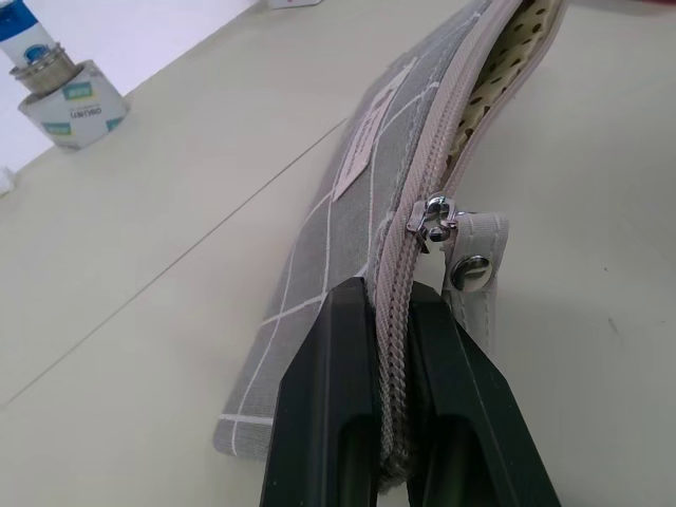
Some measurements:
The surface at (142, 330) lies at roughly 22.5 cm from the camera.
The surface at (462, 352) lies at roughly 6.5 cm from the camera.
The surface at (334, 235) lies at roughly 13.8 cm from the camera.
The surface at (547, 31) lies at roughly 9.9 cm from the camera.
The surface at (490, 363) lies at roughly 6.5 cm from the camera.
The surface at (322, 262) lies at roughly 13.9 cm from the camera.
